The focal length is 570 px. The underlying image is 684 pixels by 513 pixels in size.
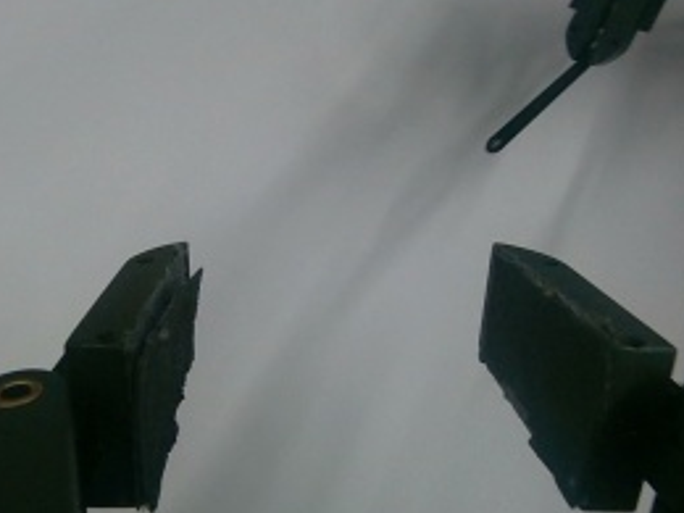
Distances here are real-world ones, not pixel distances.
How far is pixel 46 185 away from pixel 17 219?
23mm

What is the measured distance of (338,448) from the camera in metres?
0.213

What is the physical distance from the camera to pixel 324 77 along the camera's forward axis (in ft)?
1.080

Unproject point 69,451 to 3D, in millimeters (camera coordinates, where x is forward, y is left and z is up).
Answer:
(57, 28, -20)

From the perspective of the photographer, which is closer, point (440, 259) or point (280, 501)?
point (280, 501)

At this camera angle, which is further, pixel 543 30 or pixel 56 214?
pixel 543 30

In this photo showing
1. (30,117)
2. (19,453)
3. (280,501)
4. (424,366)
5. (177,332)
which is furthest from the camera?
(30,117)

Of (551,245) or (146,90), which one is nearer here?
(551,245)

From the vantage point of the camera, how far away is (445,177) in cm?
29.6

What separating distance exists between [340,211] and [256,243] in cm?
4.4

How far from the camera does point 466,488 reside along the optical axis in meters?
0.212

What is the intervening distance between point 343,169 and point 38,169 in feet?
0.498

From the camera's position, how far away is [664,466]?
72mm

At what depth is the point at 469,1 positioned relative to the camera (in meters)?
0.387

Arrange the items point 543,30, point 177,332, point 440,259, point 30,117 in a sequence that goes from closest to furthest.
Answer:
point 177,332 < point 440,259 < point 30,117 < point 543,30

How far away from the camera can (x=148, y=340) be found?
74 millimetres

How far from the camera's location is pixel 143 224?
0.845ft

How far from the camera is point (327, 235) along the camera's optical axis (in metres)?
0.267

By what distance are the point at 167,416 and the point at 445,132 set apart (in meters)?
0.261

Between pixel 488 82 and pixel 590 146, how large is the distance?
0.068m

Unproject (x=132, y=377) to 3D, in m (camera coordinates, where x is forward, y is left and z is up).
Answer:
(0.069, 0.026, -0.015)

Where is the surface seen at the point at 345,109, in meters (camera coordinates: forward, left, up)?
(0.316, -0.002, 0.081)

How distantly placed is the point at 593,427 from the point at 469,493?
0.496ft
